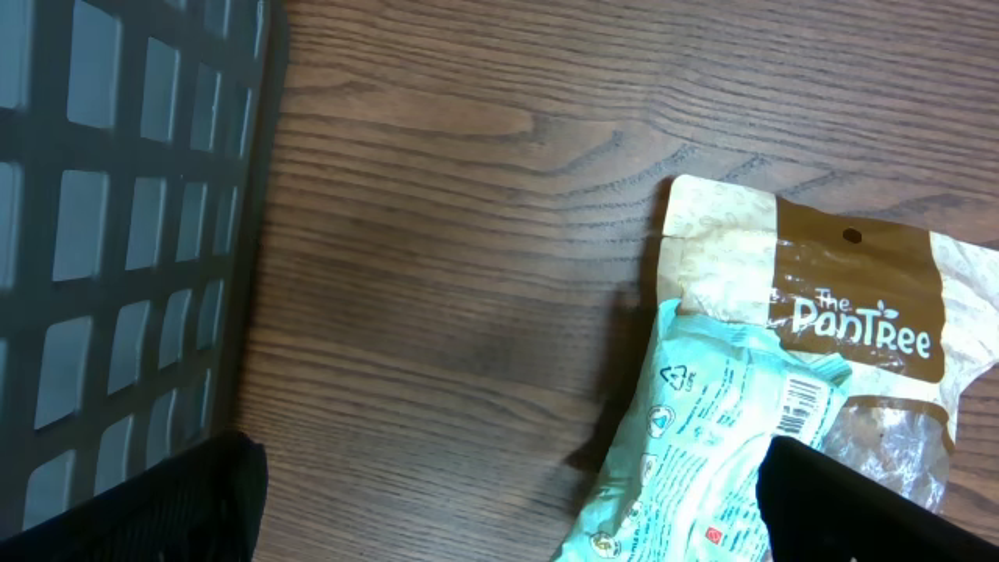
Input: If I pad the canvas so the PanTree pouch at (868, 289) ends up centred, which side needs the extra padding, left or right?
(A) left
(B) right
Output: B
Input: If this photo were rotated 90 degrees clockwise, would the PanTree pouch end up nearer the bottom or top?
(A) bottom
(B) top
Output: A
